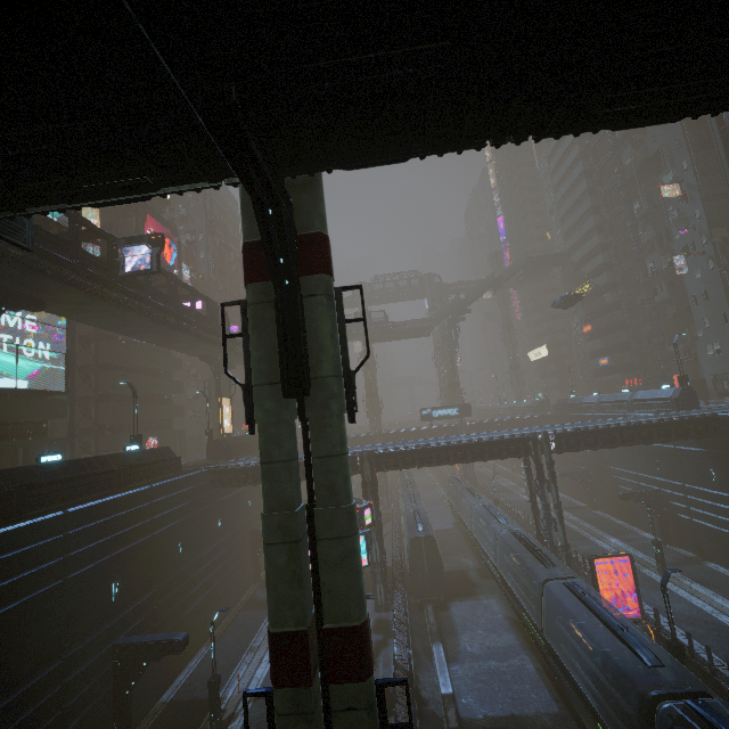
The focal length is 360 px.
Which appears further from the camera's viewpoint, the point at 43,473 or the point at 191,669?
the point at 191,669

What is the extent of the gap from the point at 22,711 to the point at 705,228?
63.3 metres

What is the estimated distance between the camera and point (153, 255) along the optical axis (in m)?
21.9

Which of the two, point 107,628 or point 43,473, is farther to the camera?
point 107,628

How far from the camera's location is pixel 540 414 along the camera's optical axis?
55969mm

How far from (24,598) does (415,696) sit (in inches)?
728

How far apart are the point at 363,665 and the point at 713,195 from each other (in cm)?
5621

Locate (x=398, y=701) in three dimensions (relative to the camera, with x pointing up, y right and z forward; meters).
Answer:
(-16.41, 1.64, 17.77)

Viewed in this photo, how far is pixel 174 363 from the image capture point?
45.3 meters

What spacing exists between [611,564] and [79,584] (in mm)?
37483

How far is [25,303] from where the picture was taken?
769 inches

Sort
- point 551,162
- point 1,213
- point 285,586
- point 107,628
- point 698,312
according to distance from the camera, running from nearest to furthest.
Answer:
point 285,586 < point 1,213 < point 107,628 < point 698,312 < point 551,162

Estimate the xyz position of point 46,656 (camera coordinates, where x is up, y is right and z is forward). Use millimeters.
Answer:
(-12005, -13081, 14977)

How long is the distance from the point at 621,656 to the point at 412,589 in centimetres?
1589

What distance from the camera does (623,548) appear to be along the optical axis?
33812 mm

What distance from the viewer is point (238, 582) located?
107 ft

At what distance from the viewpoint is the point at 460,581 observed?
109ft

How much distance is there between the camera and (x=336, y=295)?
9.15 m

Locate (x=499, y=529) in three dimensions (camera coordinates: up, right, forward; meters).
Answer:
(-14.85, 12.17, 32.88)

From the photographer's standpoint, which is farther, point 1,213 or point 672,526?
point 672,526

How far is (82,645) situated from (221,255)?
56564 millimetres

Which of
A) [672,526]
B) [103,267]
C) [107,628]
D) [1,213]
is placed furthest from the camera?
[672,526]

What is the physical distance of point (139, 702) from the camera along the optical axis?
64.3 ft
